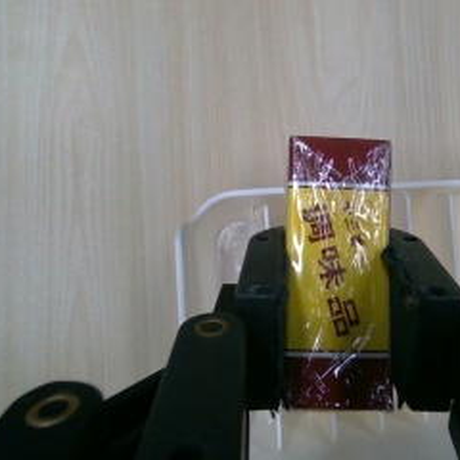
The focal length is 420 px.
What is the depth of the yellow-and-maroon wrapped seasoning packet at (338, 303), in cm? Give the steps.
Physical size ≈ 5.9 cm
Edge pixels: (338, 138), (338, 409)
Size in pixels = 409 - 138 = 271 px
Depth = focal length × physical size / size in pixels = 420 × 5.9 / 271 = 9.1 cm
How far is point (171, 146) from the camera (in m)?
0.264
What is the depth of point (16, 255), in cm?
24.4
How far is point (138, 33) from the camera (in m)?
0.264
